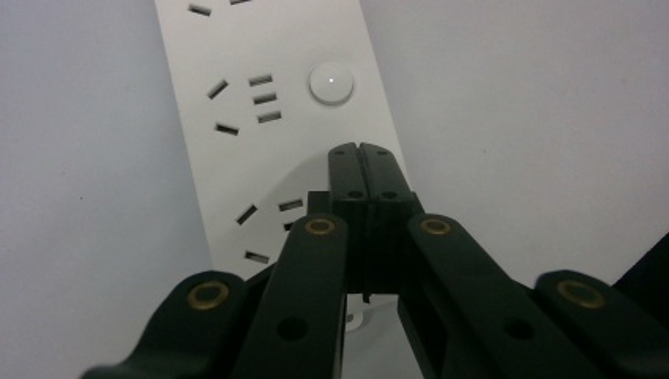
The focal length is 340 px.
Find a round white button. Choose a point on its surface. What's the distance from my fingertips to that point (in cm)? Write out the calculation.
Where the fingertips would meet: at (349, 174), depth ≈ 10.8 cm
Round white button: at (332, 82), depth ≈ 11.6 cm
Ahead = object depth - fingertip depth = 11.6 - 10.8 = 0.8 cm
Right of the fingertips ≈ -0.6 cm
Down from the fingertips ≈ -3.2 cm
Straight-line distance = sqrt(ahead^2 + right^2 + down^2) = sqrt(0.8^2 + (-0.6)^2 + (-3.2)^2) = 3.4 cm
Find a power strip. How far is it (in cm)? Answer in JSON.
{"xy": [269, 119], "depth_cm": 11.7}
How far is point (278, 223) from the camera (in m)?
0.11
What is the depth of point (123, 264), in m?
0.14
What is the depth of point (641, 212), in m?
0.14
